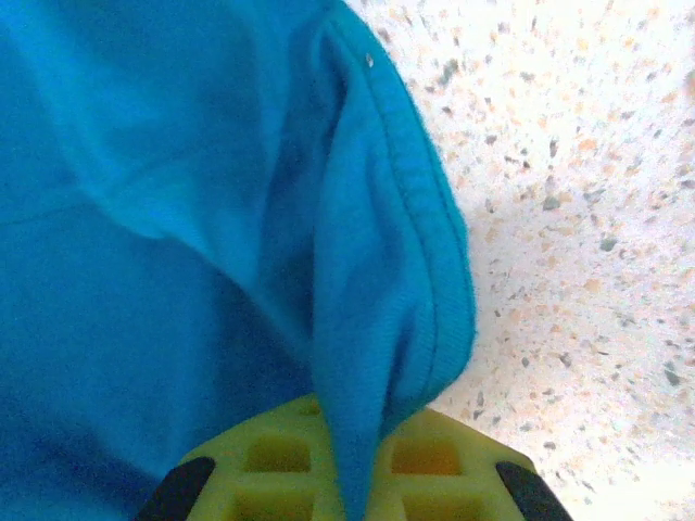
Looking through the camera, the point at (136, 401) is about 12.7 cm away.
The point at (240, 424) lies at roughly 7.4 cm from the camera.
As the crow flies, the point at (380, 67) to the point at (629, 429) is 11.2 cm.
